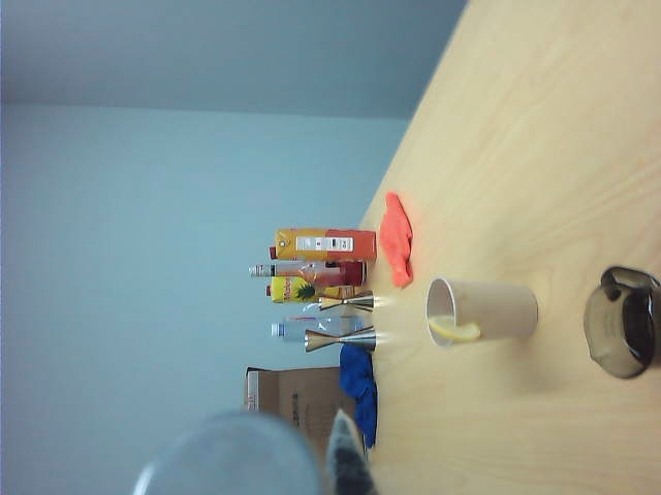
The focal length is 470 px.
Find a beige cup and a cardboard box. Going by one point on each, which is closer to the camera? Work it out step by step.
Beige cup: pixel (501, 308), depth ≈ 46.2 cm
Cardboard box: pixel (306, 396), depth ≈ 124.3 cm
Compare the depths: 46.2 < 124.3
Closer: beige cup
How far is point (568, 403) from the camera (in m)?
0.429
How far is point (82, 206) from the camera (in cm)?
238.1
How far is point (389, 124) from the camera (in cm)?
275.5
